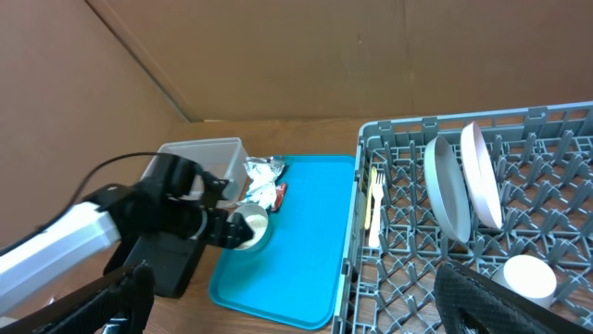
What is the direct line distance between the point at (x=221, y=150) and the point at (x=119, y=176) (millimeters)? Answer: 408
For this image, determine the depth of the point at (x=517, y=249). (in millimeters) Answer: 507
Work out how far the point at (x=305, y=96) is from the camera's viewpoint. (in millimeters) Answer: 881
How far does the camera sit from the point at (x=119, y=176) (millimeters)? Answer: 1027
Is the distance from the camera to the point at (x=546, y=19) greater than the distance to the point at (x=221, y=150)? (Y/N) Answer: N
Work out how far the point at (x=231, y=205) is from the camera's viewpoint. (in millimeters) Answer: 833
